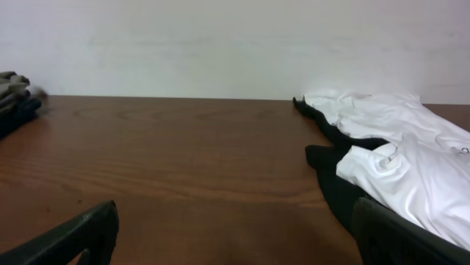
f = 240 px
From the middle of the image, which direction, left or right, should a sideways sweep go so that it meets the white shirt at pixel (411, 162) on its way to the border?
right
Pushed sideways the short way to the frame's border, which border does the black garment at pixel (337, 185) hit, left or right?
right
